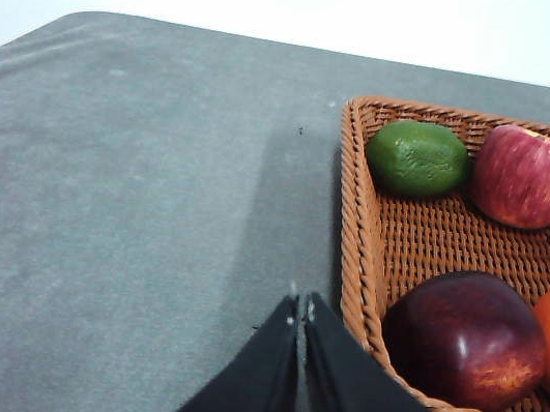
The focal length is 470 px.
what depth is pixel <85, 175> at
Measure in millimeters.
365
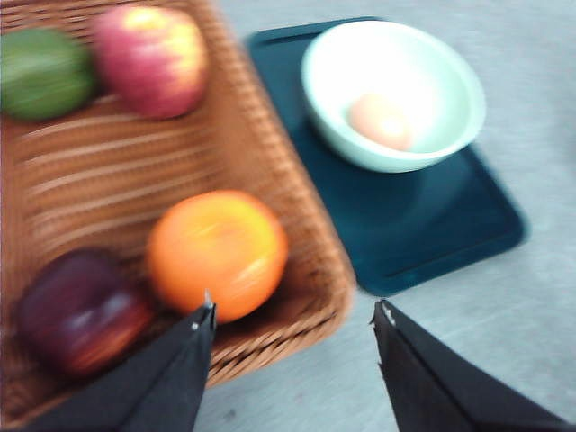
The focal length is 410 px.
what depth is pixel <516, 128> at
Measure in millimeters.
405
